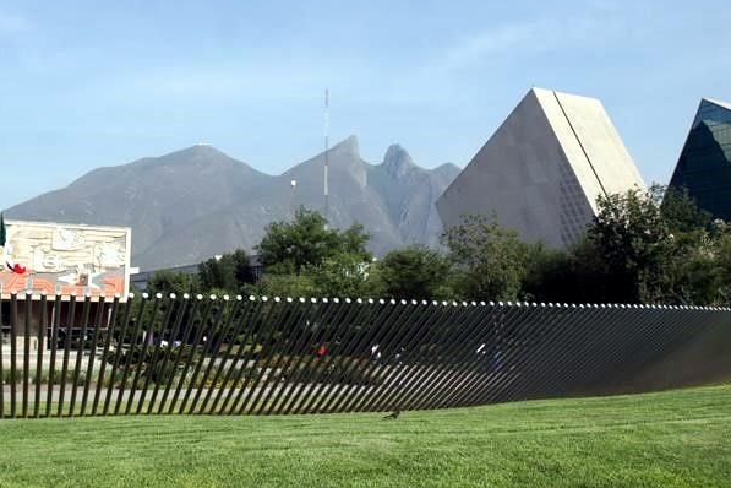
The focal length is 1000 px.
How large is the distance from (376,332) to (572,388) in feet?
16.9

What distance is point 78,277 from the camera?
1934 inches

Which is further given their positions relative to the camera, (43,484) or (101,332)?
(101,332)

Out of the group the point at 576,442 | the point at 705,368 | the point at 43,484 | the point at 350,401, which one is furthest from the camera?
the point at 705,368

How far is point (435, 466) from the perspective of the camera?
736cm

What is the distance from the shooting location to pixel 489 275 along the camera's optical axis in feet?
145

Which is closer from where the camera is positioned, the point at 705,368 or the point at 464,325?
the point at 464,325

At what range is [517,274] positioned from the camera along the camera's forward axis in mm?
46241

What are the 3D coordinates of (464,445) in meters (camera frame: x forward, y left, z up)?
(8.31, -0.80, -1.63)

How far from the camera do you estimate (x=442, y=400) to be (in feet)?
52.0

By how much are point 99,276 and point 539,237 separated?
35.1 metres

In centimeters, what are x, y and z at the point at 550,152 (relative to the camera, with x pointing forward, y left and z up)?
(7250, -1331, 659)

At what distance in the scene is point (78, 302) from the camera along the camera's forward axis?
13163mm

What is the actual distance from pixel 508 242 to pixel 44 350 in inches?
1400

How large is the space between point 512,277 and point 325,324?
104 feet

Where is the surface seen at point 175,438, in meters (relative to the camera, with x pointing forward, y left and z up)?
(9.50, 1.79, -1.82)

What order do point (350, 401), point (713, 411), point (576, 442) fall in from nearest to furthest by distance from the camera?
point (576, 442) < point (713, 411) < point (350, 401)

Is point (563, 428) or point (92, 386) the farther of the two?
point (92, 386)

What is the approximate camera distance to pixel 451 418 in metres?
12.3

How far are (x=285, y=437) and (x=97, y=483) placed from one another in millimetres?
3146

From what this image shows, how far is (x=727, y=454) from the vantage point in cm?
850

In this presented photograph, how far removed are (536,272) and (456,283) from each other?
10.8 metres

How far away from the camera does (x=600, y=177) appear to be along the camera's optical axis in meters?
70.6
